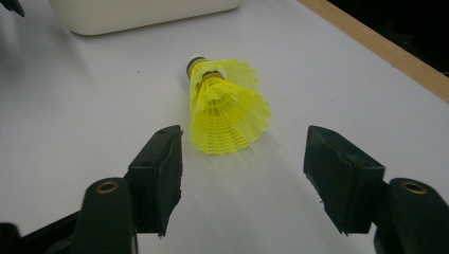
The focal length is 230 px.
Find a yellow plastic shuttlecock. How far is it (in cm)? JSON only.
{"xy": [230, 110], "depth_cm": 20.8}
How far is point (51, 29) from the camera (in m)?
0.269
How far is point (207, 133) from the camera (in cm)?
19.7
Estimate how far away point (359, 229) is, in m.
0.074
